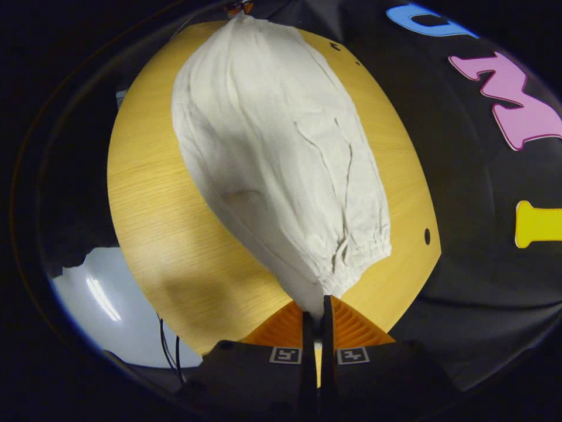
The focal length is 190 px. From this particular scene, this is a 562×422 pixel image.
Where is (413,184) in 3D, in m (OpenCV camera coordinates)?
(0.369, -0.088, 0.430)

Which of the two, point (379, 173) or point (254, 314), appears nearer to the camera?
point (254, 314)

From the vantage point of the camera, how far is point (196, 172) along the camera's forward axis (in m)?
0.184

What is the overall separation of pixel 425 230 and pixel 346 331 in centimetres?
53.2

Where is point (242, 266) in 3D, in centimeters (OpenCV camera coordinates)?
(-4.3, 6.5, 18.8)

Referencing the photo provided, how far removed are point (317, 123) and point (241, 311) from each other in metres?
0.310

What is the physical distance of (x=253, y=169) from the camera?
0.202 m

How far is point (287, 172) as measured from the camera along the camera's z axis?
222 millimetres

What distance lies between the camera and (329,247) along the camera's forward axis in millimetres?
232

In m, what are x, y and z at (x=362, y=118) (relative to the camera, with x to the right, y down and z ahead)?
(0.188, -0.261, 0.374)

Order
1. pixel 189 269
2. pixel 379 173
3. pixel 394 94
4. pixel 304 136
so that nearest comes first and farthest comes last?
pixel 189 269 < pixel 304 136 < pixel 379 173 < pixel 394 94

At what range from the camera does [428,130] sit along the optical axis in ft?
1.439

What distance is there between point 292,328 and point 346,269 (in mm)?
176

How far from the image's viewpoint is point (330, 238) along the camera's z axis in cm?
23.6

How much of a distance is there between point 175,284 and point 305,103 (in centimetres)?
33.1

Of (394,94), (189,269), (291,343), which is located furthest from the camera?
(394,94)

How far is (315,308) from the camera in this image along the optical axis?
0.111m

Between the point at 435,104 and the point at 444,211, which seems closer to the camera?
the point at 435,104

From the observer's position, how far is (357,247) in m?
0.258

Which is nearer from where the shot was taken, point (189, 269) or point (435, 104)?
point (189, 269)

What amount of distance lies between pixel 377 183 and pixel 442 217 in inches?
18.22

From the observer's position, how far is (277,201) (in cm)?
20.9

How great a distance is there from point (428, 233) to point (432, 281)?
0.267 meters
